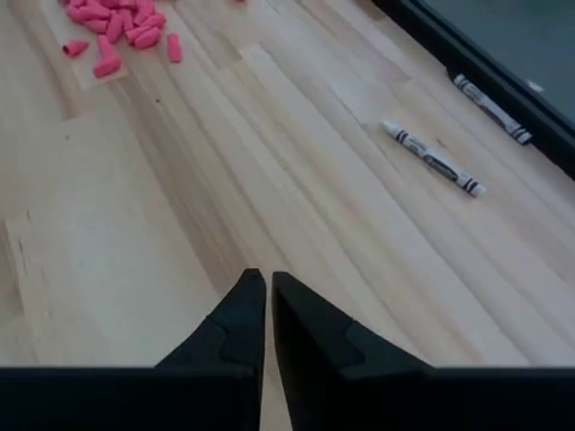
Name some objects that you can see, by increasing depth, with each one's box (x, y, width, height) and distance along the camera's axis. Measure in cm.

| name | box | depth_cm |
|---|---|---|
| white crayon | [382, 121, 104, 77] | 29.0 |
| white crayon | [452, 74, 81, 71] | 31.6 |
| pink eraser | [93, 54, 29, 25] | 33.1 |
| pink eraser | [97, 35, 20, 24] | 34.0 |
| pink eraser | [62, 40, 27, 17] | 34.1 |
| pink eraser | [167, 32, 16, 31] | 34.3 |
| pink eraser | [134, 28, 28, 21] | 34.7 |
| pink eraser | [107, 13, 16, 31] | 34.9 |
| pink eraser | [119, 8, 15, 24] | 35.4 |
| pink eraser | [84, 19, 25, 16] | 35.4 |
| pink eraser | [140, 13, 27, 16] | 35.6 |

